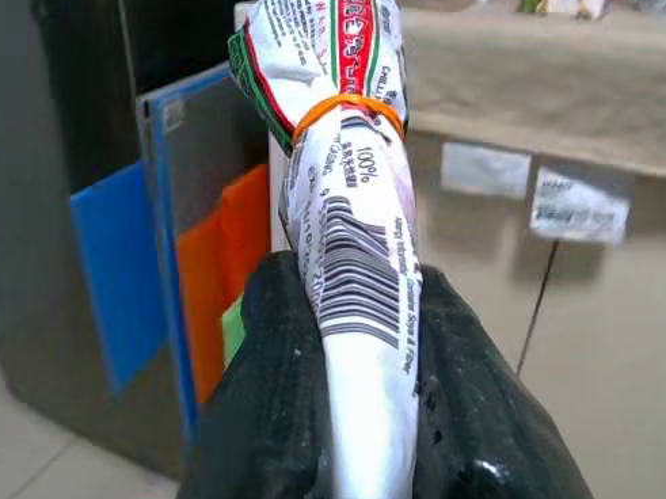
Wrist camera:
distance camera to the rolled packet seen at (x=346, y=212) - 8 centimetres.
sensor-to-point at (x=152, y=90) distance - 56 centimetres.
the point at (x=96, y=437) camera depth - 91 centimetres.
less depth (the point at (x=309, y=339) vs the point at (x=461, y=223)) - The point at (x=309, y=339).
